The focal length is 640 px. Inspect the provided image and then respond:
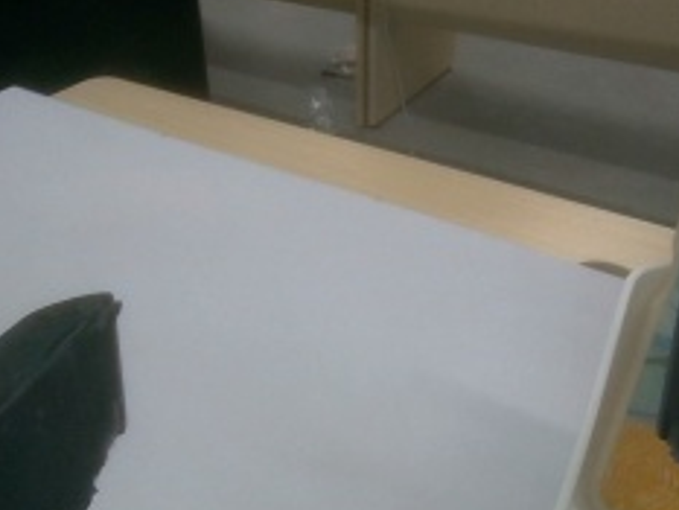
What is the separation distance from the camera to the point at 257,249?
1.303 ft

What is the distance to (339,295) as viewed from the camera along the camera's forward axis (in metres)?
0.362

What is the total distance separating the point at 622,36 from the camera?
147.0 centimetres

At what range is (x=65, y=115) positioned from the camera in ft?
1.794

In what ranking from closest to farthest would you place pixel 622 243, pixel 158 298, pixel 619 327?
pixel 619 327 → pixel 158 298 → pixel 622 243

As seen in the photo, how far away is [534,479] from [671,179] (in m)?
1.670

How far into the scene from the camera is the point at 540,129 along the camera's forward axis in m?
1.921

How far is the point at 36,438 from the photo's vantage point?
0.068 metres

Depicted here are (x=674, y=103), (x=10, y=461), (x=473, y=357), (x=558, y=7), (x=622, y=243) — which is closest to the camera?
(x=10, y=461)

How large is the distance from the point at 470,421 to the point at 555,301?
0.102 metres

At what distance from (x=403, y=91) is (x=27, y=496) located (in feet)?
6.688

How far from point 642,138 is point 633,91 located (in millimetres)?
329

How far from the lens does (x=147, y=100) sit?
0.617 metres

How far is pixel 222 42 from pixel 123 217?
227.7 cm

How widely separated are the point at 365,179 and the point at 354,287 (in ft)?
0.500

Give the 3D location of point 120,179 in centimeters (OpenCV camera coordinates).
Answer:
(-16.1, -5.5, 46.5)

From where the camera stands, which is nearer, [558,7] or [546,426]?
[546,426]

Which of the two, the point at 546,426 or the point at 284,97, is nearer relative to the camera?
the point at 546,426

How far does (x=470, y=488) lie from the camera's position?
0.864 feet

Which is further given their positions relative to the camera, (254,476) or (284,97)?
(284,97)

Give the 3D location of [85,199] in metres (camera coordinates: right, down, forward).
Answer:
(-0.178, -0.039, 0.445)

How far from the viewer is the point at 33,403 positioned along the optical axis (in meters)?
0.068

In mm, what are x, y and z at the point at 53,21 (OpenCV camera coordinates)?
(-532, -434, 1186)
